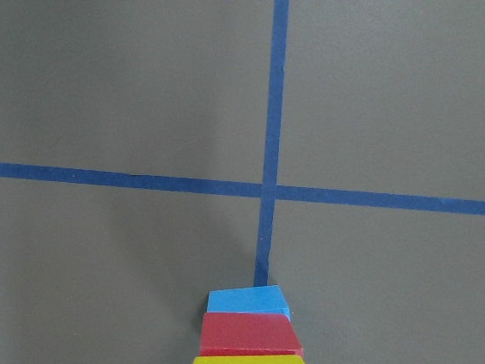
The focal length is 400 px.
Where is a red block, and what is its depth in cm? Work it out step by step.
Location: (233, 334)
Opposite edges: (201, 334), (295, 334)
Apparent size = 295 - 201 = 94 px
Physical size ≈ 4.9 cm
Depth = focal length × physical size / apparent size = 400 × 4.9 / 94 = 20.9 cm
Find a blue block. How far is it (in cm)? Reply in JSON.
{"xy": [261, 300], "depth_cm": 26.0}
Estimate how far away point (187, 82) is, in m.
0.274
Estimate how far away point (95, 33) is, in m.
0.270
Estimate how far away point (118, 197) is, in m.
0.280
